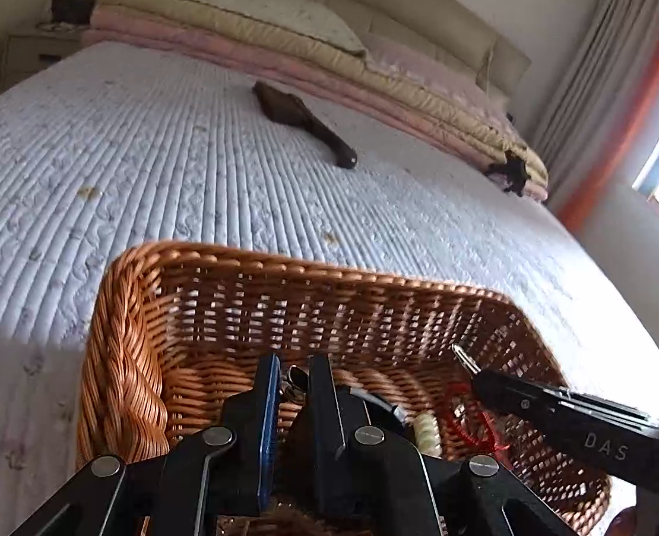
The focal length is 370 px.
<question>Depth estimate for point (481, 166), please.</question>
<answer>119.9 centimetres</answer>
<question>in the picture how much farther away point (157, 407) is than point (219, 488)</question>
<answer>7.5 centimetres</answer>
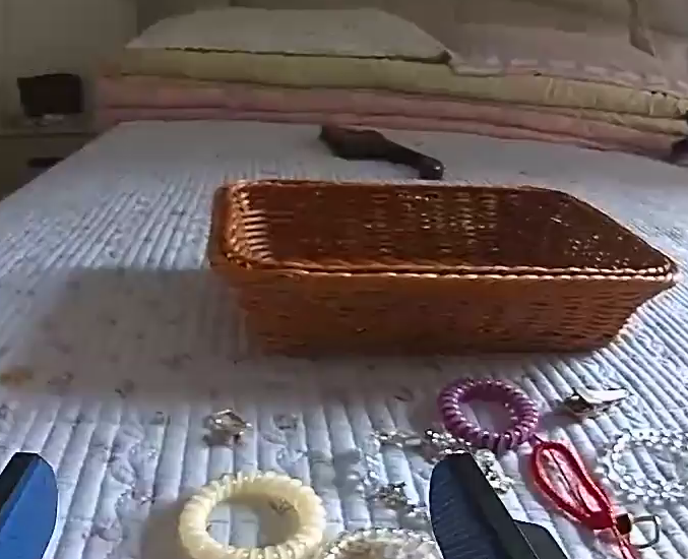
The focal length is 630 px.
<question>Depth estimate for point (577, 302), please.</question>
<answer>34.8 centimetres</answer>
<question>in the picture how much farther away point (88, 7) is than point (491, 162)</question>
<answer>78.1 centimetres</answer>
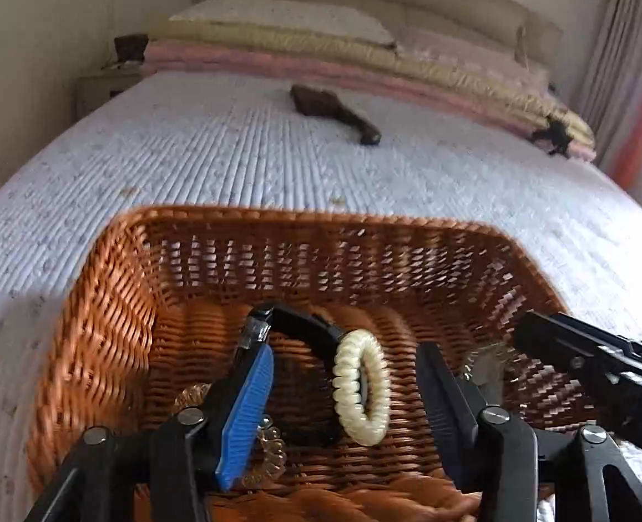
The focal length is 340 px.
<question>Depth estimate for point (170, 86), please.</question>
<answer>65.3 centimetres</answer>
